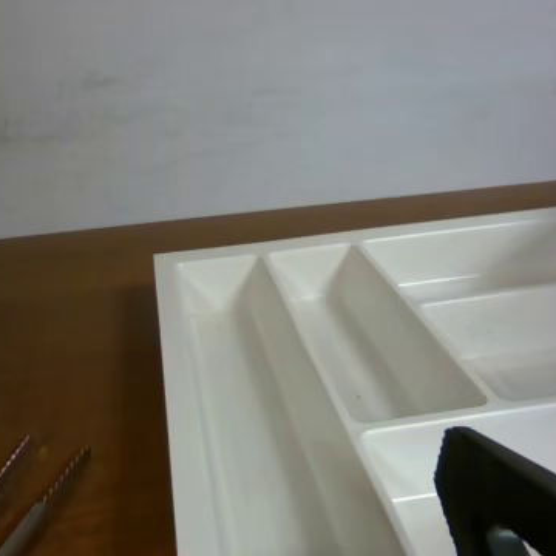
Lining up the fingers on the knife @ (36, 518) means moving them 0.093 metres left and 0.168 metres down.
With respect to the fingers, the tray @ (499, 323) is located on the right.
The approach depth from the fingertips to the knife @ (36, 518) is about 0.119 metres.
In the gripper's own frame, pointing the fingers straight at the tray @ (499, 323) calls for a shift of 0.216 metres right and 0.117 metres down.
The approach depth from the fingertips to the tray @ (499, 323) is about 0.243 metres.
